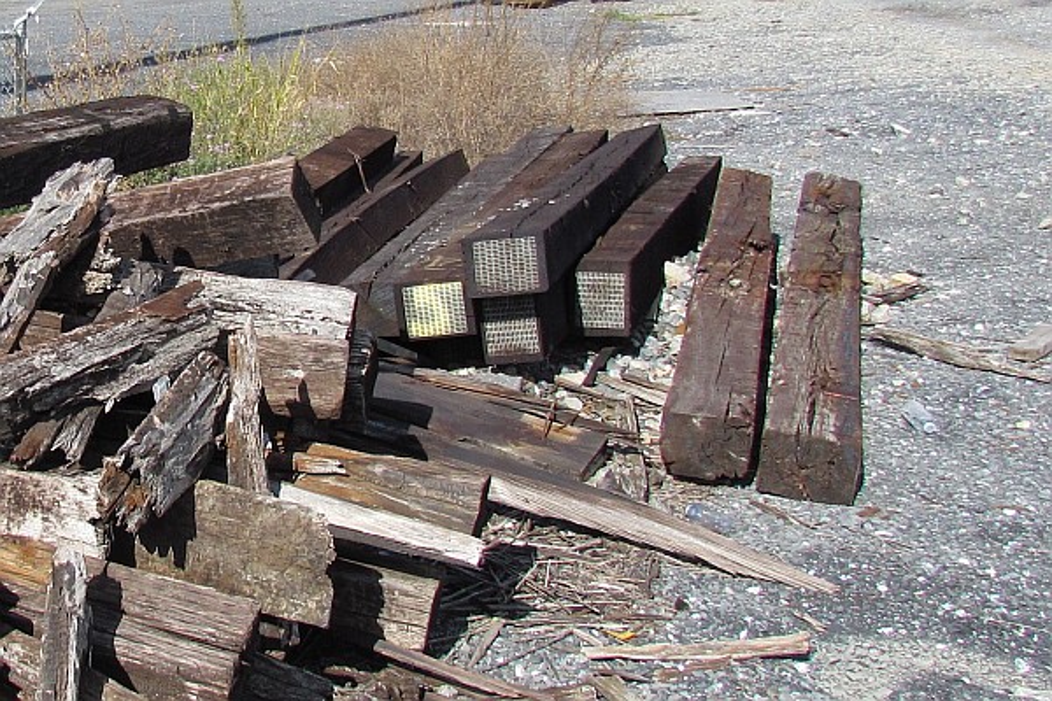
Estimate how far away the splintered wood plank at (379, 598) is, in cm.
332.4
